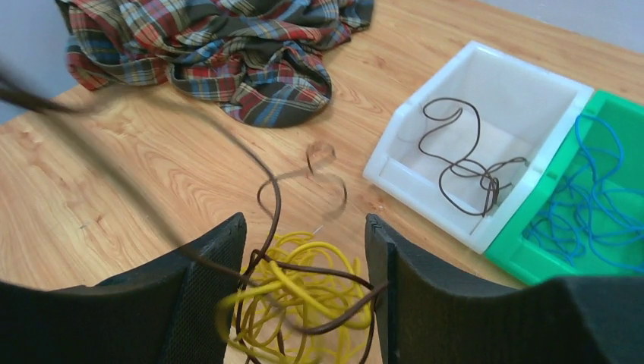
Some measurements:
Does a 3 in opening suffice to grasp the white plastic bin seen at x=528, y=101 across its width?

No.

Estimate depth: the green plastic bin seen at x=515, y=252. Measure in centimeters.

It's 24.3 cm away.

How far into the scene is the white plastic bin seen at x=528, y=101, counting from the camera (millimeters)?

About 325 mm.

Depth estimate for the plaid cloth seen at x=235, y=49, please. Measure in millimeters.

Close to 373 mm.

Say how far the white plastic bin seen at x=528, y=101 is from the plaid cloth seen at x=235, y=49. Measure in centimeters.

About 31.8 cm.

